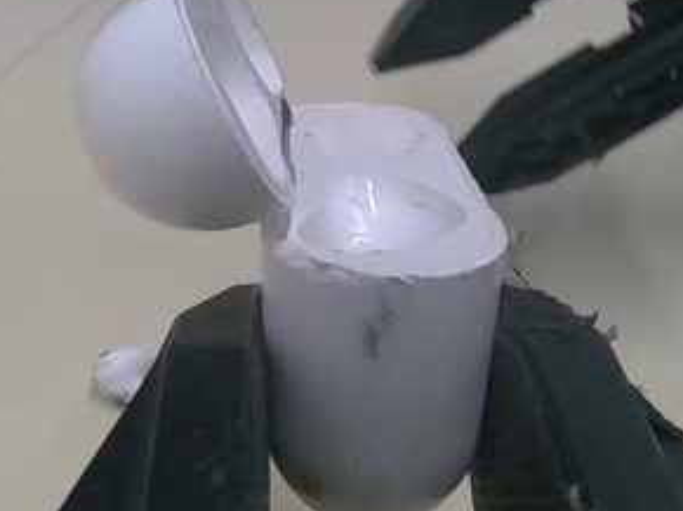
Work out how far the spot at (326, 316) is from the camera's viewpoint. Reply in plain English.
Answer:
The camera is 7.4 cm from the spot at (326, 316).
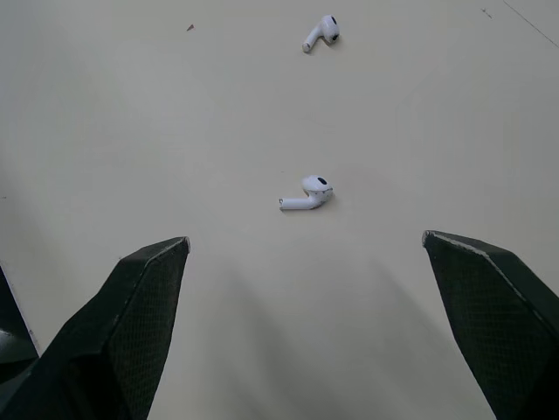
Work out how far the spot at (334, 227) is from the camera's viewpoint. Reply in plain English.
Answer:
The camera is 18.5 cm from the spot at (334, 227).
